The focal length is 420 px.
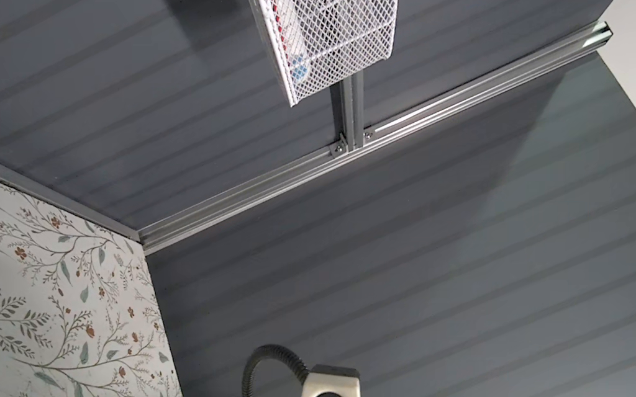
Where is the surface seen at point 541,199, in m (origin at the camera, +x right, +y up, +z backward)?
(0.393, -0.008, -0.778)

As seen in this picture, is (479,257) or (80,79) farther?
(479,257)

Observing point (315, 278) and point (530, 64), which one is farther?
point (530, 64)

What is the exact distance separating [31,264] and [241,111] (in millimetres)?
337

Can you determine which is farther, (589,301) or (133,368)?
(589,301)

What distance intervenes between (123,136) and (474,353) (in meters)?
0.644

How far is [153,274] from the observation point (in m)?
0.823

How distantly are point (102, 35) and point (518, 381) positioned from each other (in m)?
0.753

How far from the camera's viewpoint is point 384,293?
2.490 ft

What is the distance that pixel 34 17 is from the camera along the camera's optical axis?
1.277ft

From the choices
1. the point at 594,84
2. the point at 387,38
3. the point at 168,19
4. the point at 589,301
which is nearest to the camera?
the point at 387,38

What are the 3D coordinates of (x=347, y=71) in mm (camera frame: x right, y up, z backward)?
(26, 110, -419)

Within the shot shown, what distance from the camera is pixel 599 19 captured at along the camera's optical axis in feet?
2.705

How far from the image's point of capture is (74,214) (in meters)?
0.609

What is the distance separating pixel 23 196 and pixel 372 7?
0.459 meters

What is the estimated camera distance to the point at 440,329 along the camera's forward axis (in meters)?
0.730

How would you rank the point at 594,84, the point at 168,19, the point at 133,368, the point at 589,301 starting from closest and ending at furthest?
the point at 168,19, the point at 133,368, the point at 589,301, the point at 594,84

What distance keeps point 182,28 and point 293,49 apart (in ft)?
0.554

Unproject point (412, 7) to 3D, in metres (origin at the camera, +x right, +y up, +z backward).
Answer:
(0.119, 0.226, -0.589)

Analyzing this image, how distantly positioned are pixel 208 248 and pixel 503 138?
59.4 cm

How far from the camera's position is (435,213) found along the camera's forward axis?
792 mm

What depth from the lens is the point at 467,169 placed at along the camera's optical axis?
81.0 cm

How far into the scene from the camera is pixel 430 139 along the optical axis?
32.90 inches
